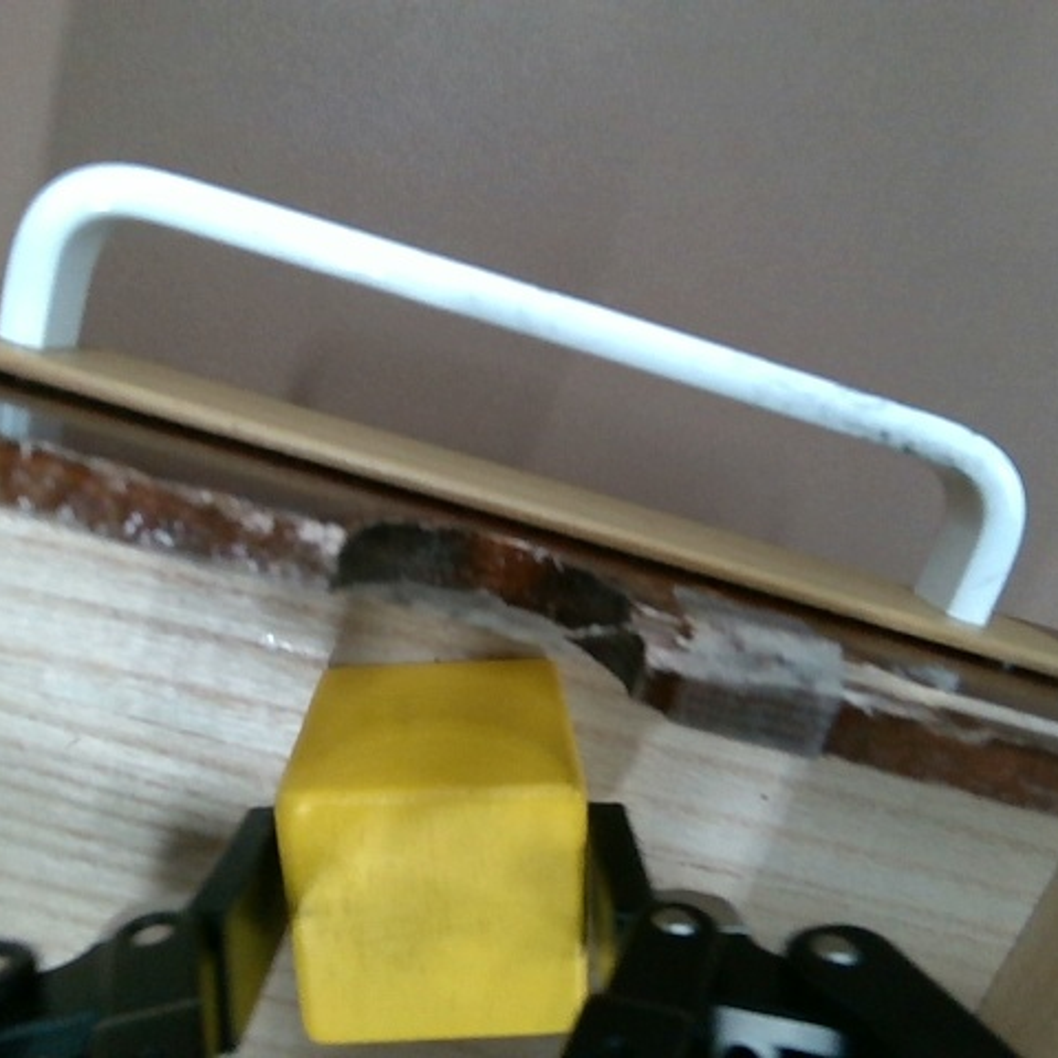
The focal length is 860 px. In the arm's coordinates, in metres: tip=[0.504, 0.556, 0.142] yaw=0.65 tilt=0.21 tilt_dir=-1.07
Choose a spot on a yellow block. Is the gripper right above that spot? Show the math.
Yellow block: pixel (430, 849)
Going straight down, the gripper lands at: (436, 842)
Offset right in the picture: about 0.003 m
Offset up in the picture: about 0.018 m
Picture right, in the arm's axes = (cos(yaw), sin(yaw)) = (cos(0.65), sin(0.65)) = (0.796, 0.605)
Picture up, in the arm's axes = (-sin(yaw), cos(yaw)) = (-0.605, 0.796)
Move = offset right * picture right + offset up * picture up = 0.003 * (0.796, 0.605) + 0.018 * (-0.605, 0.796) = (-0.009, 0.016) m
New position = tip + move = (0.504, 0.556) + (-0.009, 0.016) = (0.495, 0.572) m
Distance to move = sqrt((-0.009)^2 + 0.016^2) = 0.018 m
Lined up (within 0.02 m)? 0.018 < 0.02, so yes
